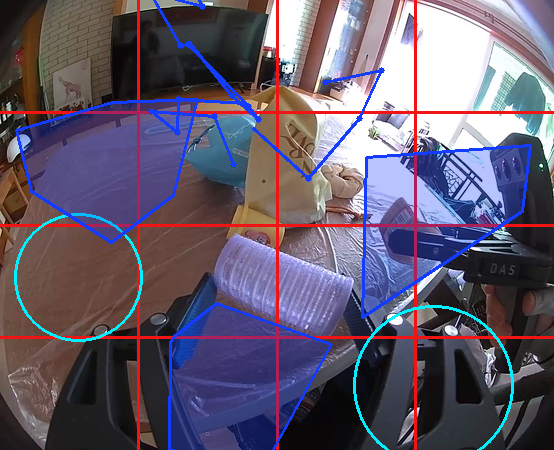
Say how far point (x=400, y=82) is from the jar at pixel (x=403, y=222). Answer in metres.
roughly 3.611 m
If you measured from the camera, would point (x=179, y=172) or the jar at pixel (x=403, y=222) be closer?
the jar at pixel (x=403, y=222)
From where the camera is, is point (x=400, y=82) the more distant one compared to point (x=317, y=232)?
yes
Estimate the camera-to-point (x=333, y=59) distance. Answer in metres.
roughly 1.796 m
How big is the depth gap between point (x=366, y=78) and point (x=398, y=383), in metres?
roughly 1.836 m
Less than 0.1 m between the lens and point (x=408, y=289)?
no
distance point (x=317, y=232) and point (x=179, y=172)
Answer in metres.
roughly 0.171 m
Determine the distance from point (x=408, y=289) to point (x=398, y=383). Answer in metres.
roughly 0.175 m
